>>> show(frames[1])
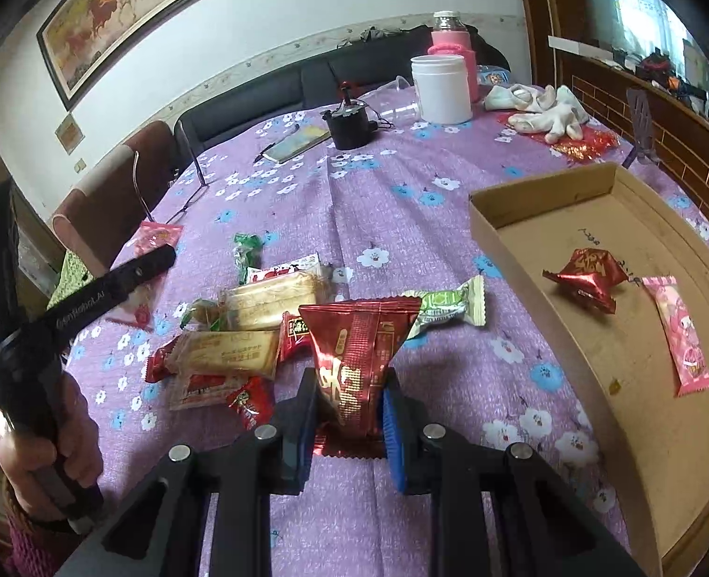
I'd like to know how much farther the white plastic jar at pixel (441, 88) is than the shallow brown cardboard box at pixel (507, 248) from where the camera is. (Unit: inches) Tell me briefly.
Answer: 6.6in more distance.
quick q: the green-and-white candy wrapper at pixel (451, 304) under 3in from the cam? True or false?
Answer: False.
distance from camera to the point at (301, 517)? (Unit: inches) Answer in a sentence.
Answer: I'd estimate 4.8in.
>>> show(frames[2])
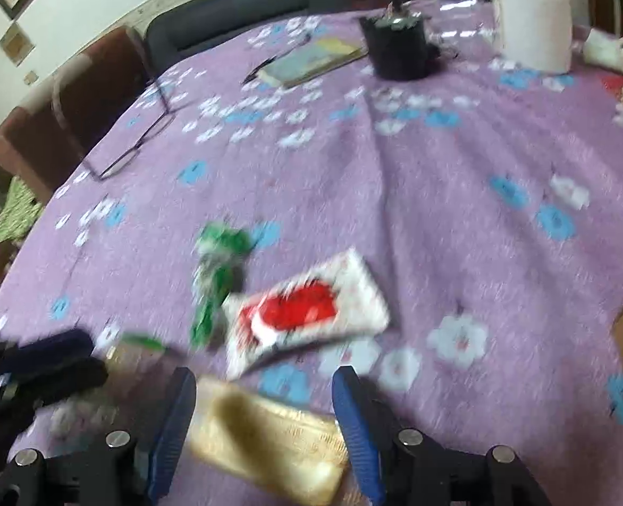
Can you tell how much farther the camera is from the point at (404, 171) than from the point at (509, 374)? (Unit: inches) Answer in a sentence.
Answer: It's 2.9in deeper.
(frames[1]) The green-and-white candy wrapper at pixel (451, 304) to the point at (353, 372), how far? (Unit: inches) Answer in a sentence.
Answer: The distance is about 3.3in.
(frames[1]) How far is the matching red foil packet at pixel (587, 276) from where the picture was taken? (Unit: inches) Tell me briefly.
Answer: 5.2in or so.
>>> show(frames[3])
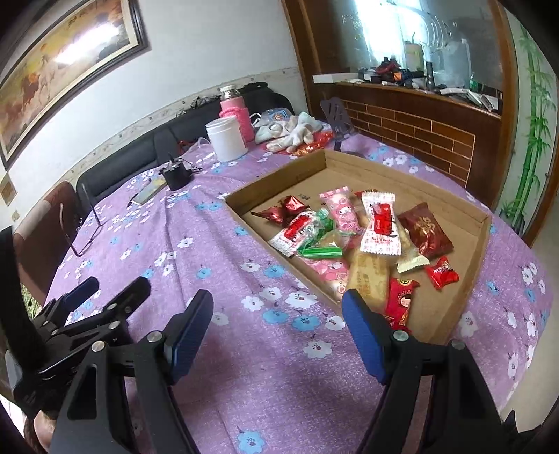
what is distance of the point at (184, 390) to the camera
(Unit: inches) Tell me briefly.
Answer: 5.8in, roughly.
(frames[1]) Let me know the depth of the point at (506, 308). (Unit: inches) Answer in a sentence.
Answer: It's 6.8in away.
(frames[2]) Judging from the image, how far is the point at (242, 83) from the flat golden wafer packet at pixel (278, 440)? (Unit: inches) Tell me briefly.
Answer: approx 14.7in
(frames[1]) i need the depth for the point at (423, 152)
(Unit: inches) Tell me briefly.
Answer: Roughly 12.5in from the viewpoint.
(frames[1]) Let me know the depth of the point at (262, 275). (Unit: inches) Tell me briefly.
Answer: 8.8in or so.
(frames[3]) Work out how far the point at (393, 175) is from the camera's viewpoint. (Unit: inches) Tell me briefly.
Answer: About 10.7in from the camera.
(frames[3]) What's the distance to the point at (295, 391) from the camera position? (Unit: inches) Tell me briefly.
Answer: Looks like 5.3in.
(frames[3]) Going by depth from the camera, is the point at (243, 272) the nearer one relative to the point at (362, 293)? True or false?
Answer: False.
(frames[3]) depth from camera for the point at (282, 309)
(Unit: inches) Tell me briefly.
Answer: Around 7.8in.
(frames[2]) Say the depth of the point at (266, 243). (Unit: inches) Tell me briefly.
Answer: Looks like 7.2in.
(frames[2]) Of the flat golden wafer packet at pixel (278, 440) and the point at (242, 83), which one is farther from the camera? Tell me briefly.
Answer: The point at (242, 83).
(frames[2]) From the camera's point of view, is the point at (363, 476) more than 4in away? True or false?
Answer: False.
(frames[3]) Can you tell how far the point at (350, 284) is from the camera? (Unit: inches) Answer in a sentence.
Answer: The point at (350, 284) sits about 6.4in away.
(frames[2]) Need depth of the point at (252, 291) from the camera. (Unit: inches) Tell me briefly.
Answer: Around 6.5in.
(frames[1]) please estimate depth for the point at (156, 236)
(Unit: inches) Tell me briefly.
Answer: Close to 7.2in.
